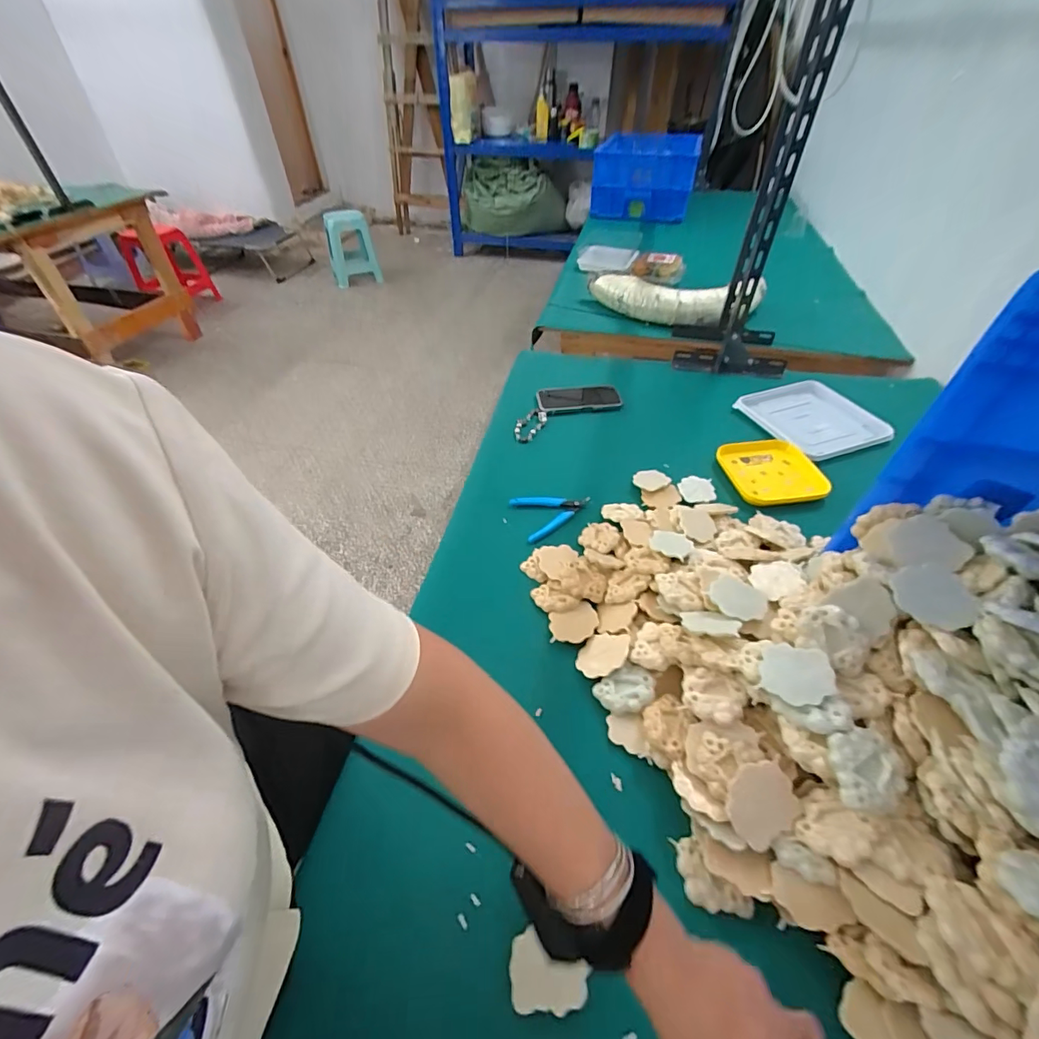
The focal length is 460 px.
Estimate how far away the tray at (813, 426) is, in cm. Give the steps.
Opposite edges: (732, 407), (893, 436)
Physical size across the line of sight ≈ 31.2 cm
Size in the image = √((893 − 732)² + (436 − 407)²) = 164 px
Distance from the camera = focal length × physical size / size in the image = 460 × 31.2 / 164 = 87.5 cm
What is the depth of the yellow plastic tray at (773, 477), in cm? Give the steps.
Opposite edges: (716, 452), (831, 488)
Physical size across the line of sight ≈ 20.4 cm
Size in the image = √((831 − 716)² + (488 − 452)²) = 121 px
Distance from the camera = focal length × physical size / size in the image = 460 × 20.4 / 121 = 77.6 cm
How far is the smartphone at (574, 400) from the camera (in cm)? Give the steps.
Opposite edges: (536, 403), (621, 398)
Physical size across the line of sight ≈ 17.4 cm
Size in the image = √((621 − 536)² + (403 − 398)²) = 85 px
Distance from the camera = focal length × physical size / size in the image = 460 × 17.4 / 85 = 94.2 cm
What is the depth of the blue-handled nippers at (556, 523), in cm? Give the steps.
Opposite edges: (508, 504), (587, 504)
Physical size across the line of sight ≈ 12.3 cm
Size in the image = 587 − 508 = 79 px
Distance from the camera = focal length × physical size / size in the image = 460 × 12.3 / 79 = 71.6 cm
